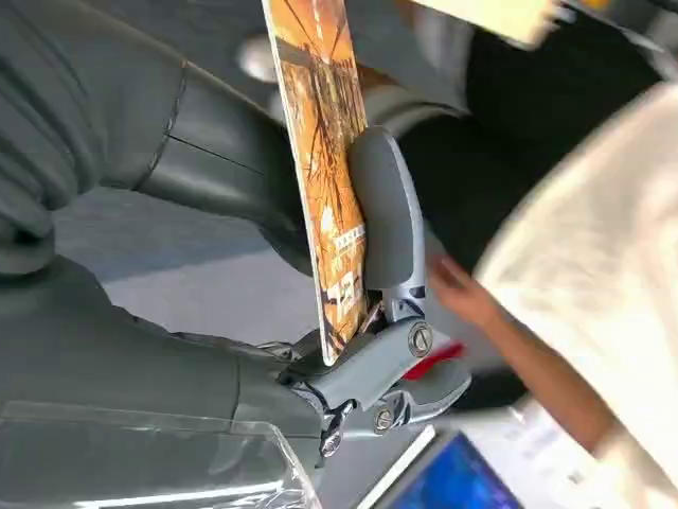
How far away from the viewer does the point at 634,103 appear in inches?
21.76

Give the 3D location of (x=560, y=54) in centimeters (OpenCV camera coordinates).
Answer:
(31.3, -28.2, 62.1)

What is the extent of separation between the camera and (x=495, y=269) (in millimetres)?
632

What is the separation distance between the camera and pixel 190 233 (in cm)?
159.3

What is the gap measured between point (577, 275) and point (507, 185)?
0.525ft

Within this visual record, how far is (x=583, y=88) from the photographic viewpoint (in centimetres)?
59.2

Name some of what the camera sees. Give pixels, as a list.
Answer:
- card (326, 159)

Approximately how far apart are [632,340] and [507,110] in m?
0.367

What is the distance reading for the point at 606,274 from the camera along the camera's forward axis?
541 millimetres

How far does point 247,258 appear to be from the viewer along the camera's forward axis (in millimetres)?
1829

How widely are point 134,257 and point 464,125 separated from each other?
1174 millimetres

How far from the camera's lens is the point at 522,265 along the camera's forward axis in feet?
1.994

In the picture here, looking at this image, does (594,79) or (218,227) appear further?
(218,227)

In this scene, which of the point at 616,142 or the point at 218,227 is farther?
the point at 218,227

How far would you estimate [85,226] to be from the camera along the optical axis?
52.85 inches

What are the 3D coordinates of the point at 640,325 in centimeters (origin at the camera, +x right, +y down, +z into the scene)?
(35.5, 8.3, 51.0)

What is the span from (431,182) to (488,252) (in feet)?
0.515
